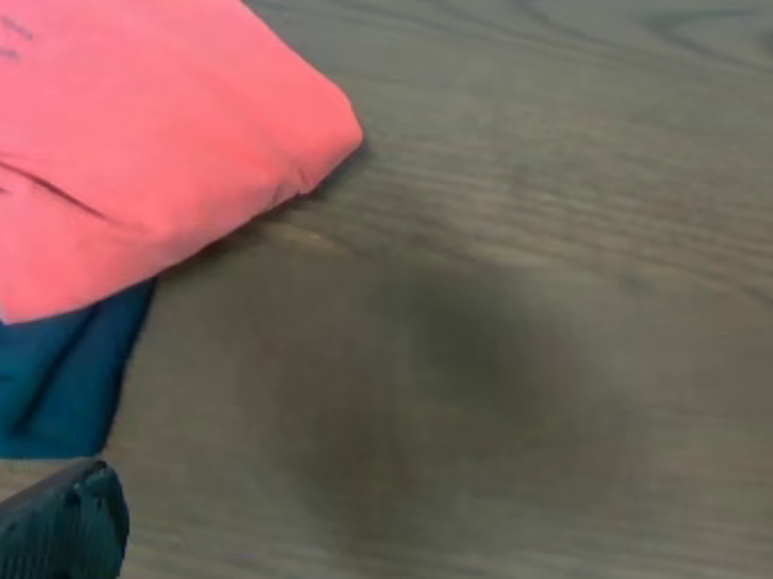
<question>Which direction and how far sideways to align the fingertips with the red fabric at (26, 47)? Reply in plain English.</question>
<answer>It's 21.2 centimeters left.</answer>
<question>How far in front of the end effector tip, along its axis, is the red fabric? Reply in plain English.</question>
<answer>Roughly 27.8 centimeters.</answer>
